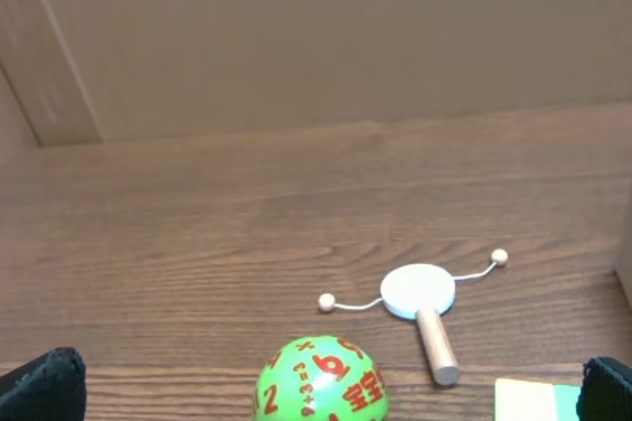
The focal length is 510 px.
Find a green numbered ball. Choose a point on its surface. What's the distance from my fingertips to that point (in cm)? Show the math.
Where the fingertips would meet: pixel (331, 374), depth: about 9.5 cm
Green numbered ball: pixel (320, 398), depth: about 21.8 cm
Forward = object depth - fingertip depth = 21.8 - 9.5 = 12.3 cm
Right of the fingertips: about -0.6 cm
Down from the fingertips: about 5.4 cm
Straight-line distance = sqrt(forward^2 + right^2 + down^2) = sqrt(12.3^2 + (-0.6)^2 + 5.4^2) = 13.4 cm
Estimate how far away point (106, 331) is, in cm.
36.1
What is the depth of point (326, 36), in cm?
56.3
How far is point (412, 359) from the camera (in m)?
0.303
